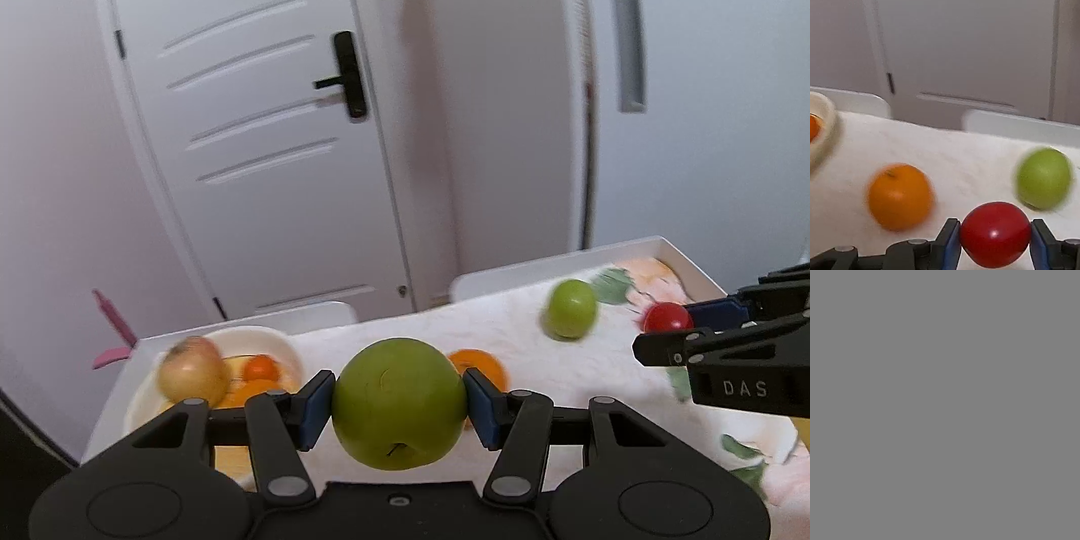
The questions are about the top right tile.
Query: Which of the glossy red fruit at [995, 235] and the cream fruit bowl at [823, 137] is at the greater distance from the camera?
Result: That would be the cream fruit bowl.
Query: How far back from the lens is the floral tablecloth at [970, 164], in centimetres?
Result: 35.2cm, roughly.
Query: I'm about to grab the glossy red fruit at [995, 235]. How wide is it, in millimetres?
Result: Looks like 29mm.
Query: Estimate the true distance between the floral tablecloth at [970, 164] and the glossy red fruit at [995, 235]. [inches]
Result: The distance is about 8.9in.
